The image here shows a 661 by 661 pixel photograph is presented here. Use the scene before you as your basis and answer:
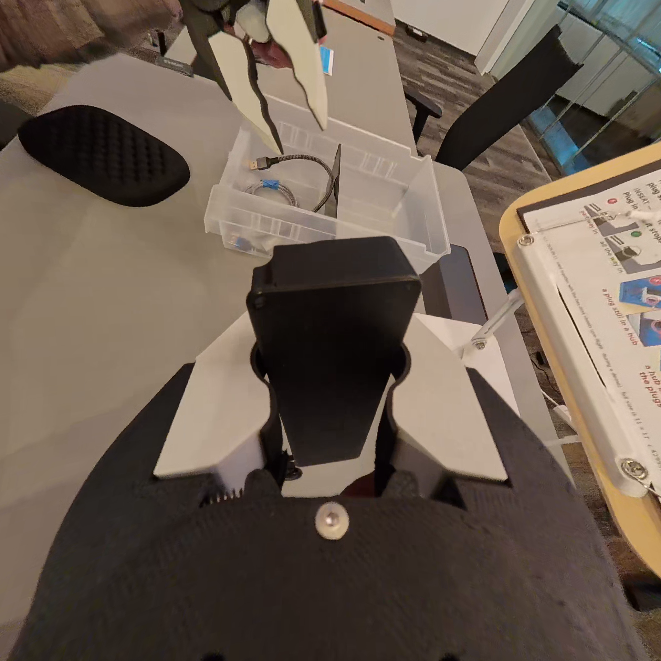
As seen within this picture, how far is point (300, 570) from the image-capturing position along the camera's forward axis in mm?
44

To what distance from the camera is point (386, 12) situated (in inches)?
54.23

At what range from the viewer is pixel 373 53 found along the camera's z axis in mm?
1176

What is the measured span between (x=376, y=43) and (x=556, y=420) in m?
2.02

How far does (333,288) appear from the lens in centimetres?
7.0

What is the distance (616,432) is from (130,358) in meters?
0.40

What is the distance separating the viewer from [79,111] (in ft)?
1.25

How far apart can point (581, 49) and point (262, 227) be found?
5886 millimetres

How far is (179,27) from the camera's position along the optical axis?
151.4 cm

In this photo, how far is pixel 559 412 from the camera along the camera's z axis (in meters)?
1.29

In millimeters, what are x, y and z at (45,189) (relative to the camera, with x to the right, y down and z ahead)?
(-342, -169, 333)

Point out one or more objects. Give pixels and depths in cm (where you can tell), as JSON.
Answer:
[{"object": "black USB hub", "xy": [332, 304], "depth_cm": 7.3}, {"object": "bin", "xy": [422, 214], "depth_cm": 41.8}, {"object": "instruction sheet", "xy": [608, 286], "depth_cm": 22.4}, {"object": "braided USB cable", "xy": [304, 157]}, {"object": "black chair", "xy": [501, 100], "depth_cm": 97.7}]

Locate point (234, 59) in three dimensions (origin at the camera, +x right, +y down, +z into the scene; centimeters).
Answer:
(-8.0, -22.5, 23.0)

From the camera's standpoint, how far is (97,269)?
0.31 meters

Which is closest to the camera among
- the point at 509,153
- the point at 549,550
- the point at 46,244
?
the point at 549,550

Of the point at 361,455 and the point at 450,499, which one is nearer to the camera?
the point at 450,499

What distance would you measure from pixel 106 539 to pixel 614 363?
29.0cm

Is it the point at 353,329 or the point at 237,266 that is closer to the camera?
the point at 353,329
